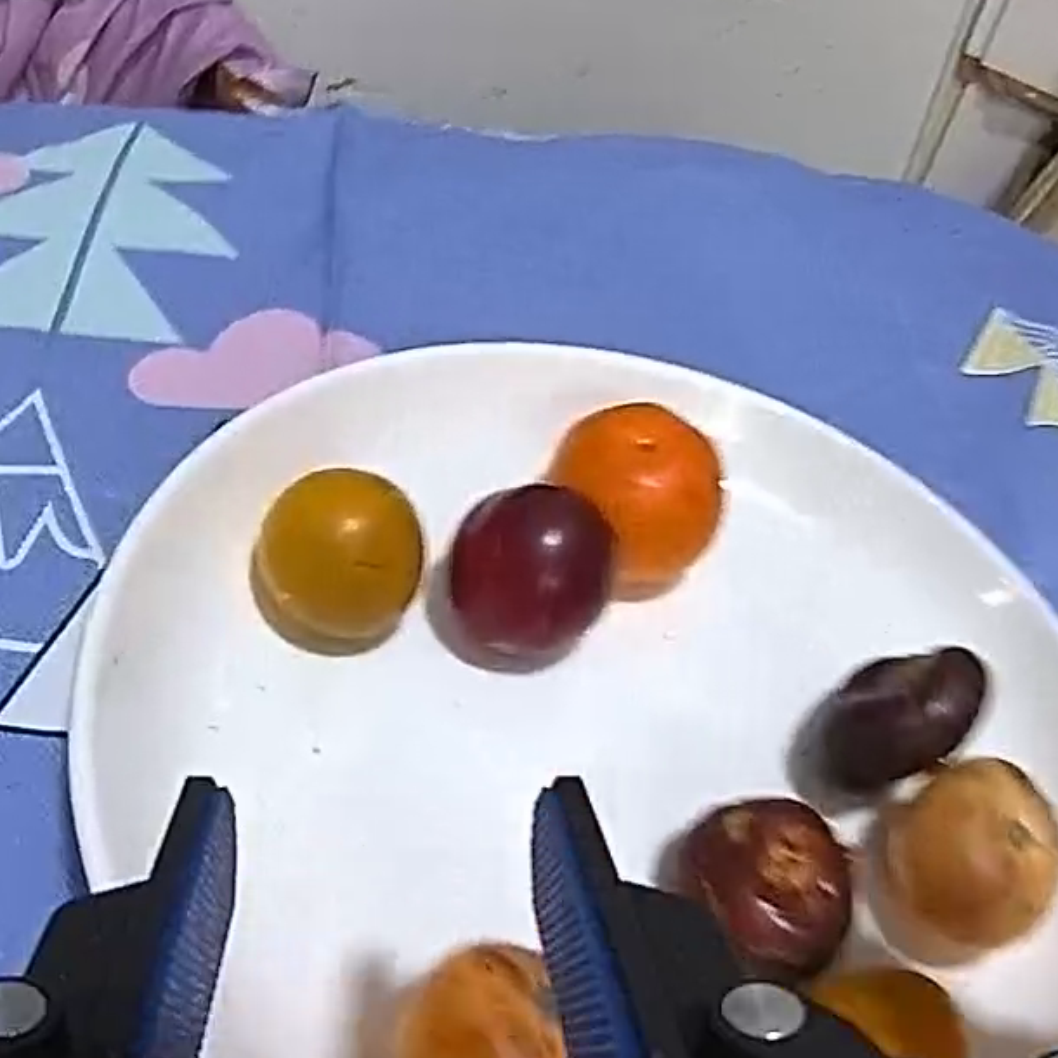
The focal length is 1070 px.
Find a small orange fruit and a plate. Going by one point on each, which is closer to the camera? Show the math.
Small orange fruit: at (640, 465), depth ≈ 25.8 cm
Plate: at (391, 770), depth ≈ 22.9 cm
Compare the depths: 22.9 < 25.8
Answer: plate
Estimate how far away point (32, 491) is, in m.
0.273
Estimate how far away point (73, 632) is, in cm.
24.4
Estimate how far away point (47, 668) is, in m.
0.237
